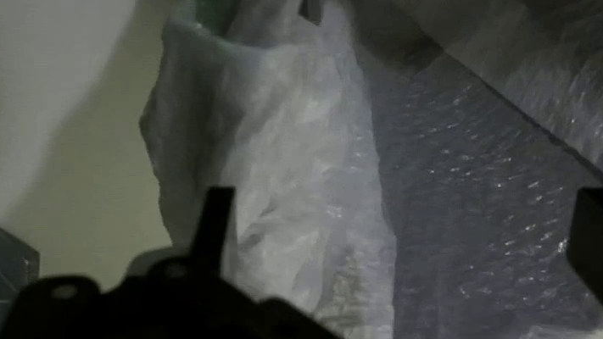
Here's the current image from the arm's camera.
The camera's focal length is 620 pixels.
Estimate the distance from the camera to the surface at x=301, y=89.
[A] 5.3 inches [B] 7.6 inches [C] 3.7 inches
B
From this vantage point, how far off is the surface at x=42, y=148?
[A] 18.2 inches [B] 28.0 inches [C] 7.7 inches [D] 11.9 inches
A
Please compare the surface at x=346, y=239 and the surface at x=536, y=22 and say which is nearer to the camera.
[A] the surface at x=346, y=239 [B] the surface at x=536, y=22
A
The surface at x=301, y=89 to the surface at x=538, y=107, how far?
[A] 12.3 inches [B] 8.8 inches
B
How far is the surface at x=545, y=211 from where the picture was taken?
[A] 13.4 inches [B] 26.9 inches
A
At what distance from the camera does the surface at x=538, y=107 appear?
[A] 14.5 inches [B] 123.5 inches [C] 29.6 inches [D] 60.4 inches
A
depth of the surface at x=602, y=163
[A] 27.5 inches [B] 56.4 inches [C] 13.4 inches [D] 6.5 inches
C
